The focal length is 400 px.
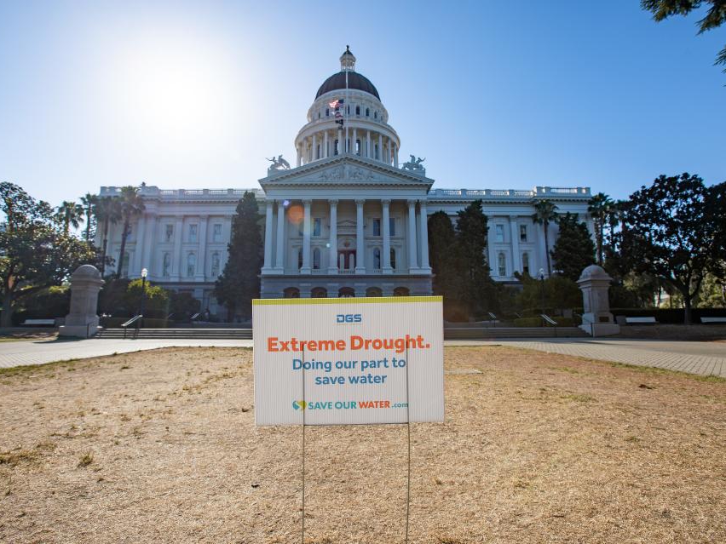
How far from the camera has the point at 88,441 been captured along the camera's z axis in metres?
4.64

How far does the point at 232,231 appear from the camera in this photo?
5072 cm

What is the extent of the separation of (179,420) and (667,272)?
137 ft

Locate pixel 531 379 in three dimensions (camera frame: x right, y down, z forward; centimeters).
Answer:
(365, 232, 863)

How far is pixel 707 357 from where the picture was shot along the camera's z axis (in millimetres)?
13082

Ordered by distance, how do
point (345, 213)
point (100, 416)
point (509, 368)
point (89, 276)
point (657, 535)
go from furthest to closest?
point (345, 213)
point (89, 276)
point (509, 368)
point (100, 416)
point (657, 535)

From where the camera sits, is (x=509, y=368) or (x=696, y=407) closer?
(x=696, y=407)

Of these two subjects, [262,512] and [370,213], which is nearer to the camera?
[262,512]

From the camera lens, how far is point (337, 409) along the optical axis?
3130mm

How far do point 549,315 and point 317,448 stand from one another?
31808mm

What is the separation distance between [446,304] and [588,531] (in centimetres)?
3719

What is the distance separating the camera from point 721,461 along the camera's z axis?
3982mm

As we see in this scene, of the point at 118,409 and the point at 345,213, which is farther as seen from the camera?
the point at 345,213

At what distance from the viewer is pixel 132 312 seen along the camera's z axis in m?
34.9

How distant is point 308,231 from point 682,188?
1397 inches

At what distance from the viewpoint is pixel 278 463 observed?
4.12m

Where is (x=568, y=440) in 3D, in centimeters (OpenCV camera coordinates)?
(241, 197, 466)

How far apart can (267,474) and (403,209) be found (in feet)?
151

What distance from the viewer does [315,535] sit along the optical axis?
109 inches

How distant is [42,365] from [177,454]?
9.05 meters

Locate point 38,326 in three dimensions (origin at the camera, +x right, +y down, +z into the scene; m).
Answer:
(-27.89, 4.65, 33.79)

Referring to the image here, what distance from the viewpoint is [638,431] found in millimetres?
4947

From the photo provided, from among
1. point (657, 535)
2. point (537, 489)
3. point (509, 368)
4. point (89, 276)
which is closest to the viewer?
point (657, 535)
